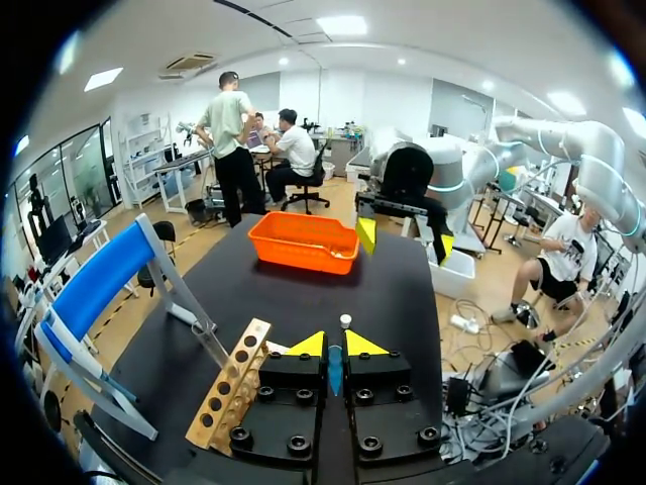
* **which nearer the spot at x=385, y=93 or the spot at x=351, y=357:** The spot at x=351, y=357
* **the spot at x=472, y=113 depth from viewpoint:** 3.5 metres
* **the spot at x=298, y=93-the spot at x=305, y=297 closer to camera:** The spot at x=305, y=297
